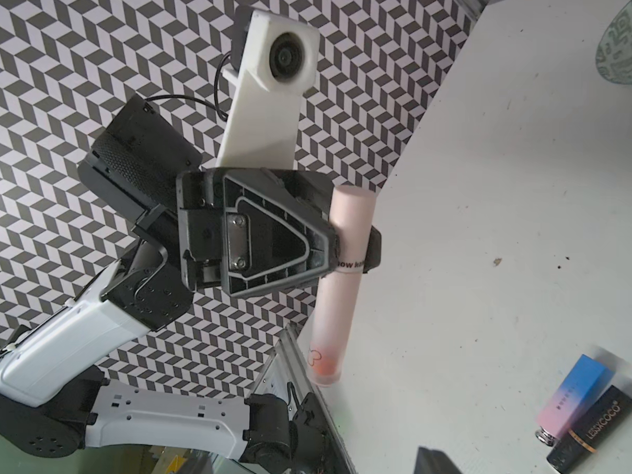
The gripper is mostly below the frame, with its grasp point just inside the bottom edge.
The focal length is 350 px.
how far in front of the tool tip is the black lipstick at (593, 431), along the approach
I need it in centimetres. About 12.9 centimetres
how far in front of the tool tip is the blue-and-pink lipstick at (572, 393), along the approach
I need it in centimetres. About 15.5 centimetres
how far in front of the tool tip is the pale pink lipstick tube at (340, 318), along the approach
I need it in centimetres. About 7.4 centimetres
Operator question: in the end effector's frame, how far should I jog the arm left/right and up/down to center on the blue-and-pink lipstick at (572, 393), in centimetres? Right: 22.7 centimetres, down: 12.9 centimetres
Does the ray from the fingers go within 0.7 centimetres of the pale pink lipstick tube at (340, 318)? No
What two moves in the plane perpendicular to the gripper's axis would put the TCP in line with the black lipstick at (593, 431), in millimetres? Right: 228 millimetres, down: 140 millimetres
